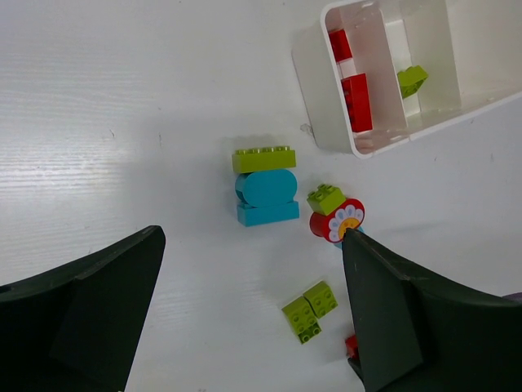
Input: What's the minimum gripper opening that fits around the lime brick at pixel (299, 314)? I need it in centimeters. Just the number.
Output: 3.2
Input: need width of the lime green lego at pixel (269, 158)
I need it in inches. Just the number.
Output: 0.9
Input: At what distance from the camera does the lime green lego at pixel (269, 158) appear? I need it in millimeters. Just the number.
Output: 340
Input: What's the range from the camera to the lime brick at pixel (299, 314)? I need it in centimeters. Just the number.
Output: 39.2
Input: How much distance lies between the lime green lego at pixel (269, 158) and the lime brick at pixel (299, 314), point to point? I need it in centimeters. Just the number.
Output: 19.5
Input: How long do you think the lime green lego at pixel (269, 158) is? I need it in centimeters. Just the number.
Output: 6.7
